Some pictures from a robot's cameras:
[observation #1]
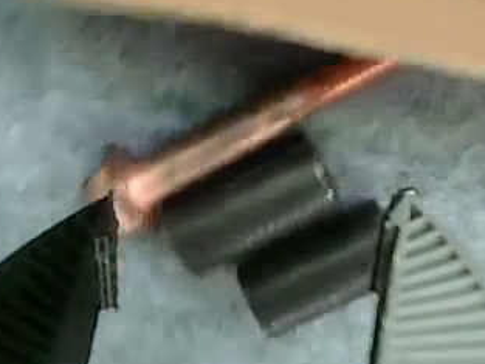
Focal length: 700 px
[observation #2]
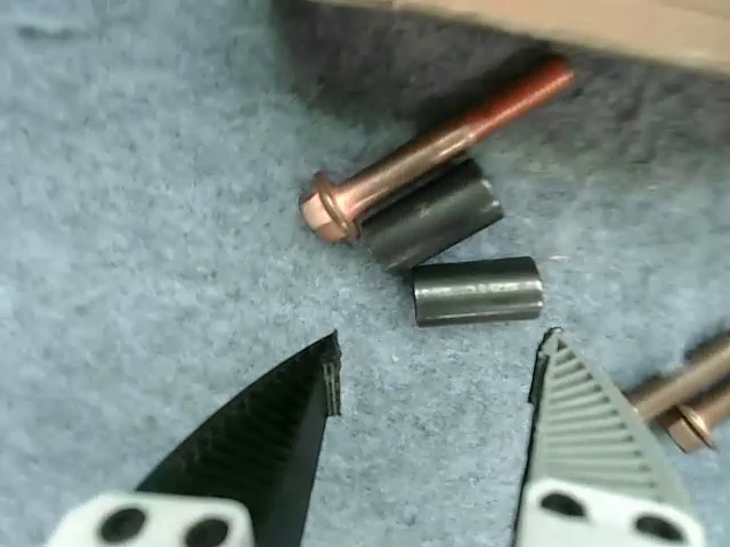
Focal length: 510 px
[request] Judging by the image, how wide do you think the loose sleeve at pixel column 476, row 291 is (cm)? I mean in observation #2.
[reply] 1.7 centimeters
